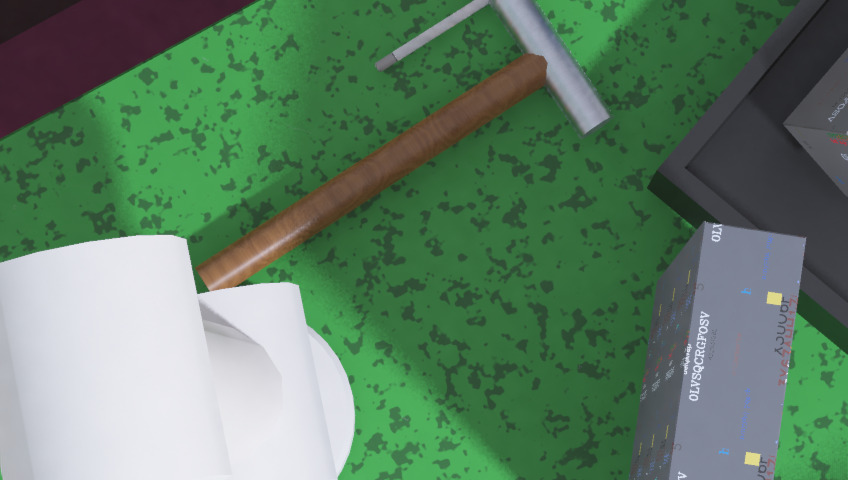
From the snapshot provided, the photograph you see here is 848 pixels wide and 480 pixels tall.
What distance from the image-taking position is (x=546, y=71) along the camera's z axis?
168.9 cm

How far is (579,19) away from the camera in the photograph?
171.7 cm

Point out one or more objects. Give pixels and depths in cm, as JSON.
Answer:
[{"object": "hammer", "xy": [425, 142], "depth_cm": 168.0}]

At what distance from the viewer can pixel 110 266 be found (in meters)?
1.21

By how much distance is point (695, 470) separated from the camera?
54.89 inches

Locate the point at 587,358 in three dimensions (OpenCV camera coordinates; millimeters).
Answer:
(107, 78, 1687)

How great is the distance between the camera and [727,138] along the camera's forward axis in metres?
1.70

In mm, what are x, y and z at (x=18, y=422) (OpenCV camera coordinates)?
(-190, 85, 1206)

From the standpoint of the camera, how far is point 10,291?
3.963 ft

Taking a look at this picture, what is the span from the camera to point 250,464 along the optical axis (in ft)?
4.79

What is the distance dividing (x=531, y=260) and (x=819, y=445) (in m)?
0.22

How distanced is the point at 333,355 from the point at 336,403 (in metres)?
0.03

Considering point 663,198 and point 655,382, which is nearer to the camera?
point 655,382

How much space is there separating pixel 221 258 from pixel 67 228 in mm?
109

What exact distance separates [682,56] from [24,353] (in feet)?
2.13

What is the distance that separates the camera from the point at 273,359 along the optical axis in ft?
4.84
